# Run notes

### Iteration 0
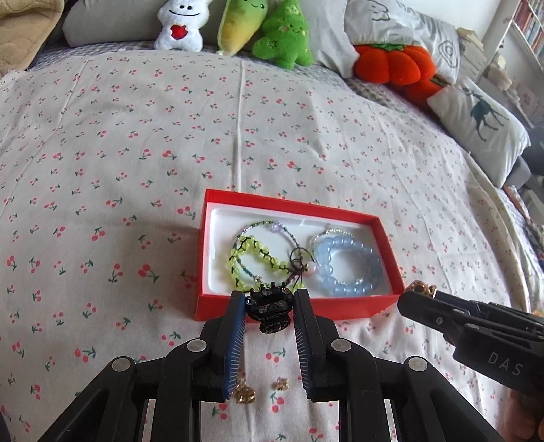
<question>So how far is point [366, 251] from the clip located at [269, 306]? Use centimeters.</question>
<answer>around 15 centimetres</answer>

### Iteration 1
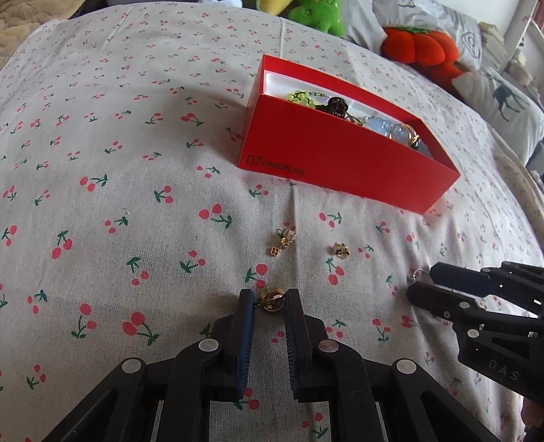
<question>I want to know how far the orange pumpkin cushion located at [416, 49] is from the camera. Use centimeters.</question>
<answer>around 59 centimetres</answer>
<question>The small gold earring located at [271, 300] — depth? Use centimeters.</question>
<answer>around 12 centimetres</answer>
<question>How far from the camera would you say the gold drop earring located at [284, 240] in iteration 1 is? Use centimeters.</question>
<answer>around 14 centimetres</answer>
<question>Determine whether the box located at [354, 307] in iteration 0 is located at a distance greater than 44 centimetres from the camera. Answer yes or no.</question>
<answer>no</answer>
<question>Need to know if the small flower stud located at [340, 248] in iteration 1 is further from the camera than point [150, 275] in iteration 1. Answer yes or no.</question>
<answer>yes</answer>
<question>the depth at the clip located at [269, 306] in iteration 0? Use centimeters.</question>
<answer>around 12 centimetres</answer>
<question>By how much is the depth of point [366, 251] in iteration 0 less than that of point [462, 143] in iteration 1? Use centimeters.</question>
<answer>16 centimetres</answer>
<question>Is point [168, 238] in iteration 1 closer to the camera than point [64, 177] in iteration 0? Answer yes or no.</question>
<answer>yes</answer>
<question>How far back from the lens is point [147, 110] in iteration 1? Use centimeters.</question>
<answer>around 17 centimetres</answer>
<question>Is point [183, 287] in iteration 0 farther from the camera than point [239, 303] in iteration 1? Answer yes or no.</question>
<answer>yes</answer>
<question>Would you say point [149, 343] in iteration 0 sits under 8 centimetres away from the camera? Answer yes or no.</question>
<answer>no</answer>
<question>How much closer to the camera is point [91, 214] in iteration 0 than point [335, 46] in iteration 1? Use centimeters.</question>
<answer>17 centimetres</answer>
